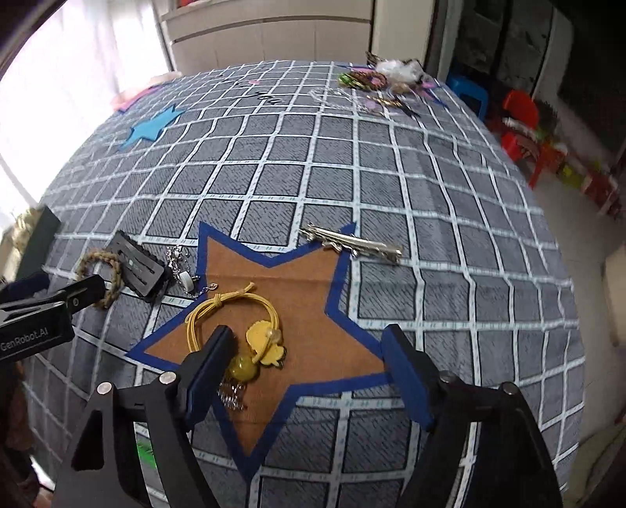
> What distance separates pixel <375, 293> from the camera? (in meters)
About 0.132 m from the camera.
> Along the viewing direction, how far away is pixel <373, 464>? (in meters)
About 0.087 m from the camera.
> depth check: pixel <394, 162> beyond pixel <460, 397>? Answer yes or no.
Yes.
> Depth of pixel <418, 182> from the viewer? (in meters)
It's about 0.178 m away.
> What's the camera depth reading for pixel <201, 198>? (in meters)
About 0.172 m.
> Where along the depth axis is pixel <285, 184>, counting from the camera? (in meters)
Somewhere near 0.176 m.
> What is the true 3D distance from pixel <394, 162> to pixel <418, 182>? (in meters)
I'd say 0.030 m.
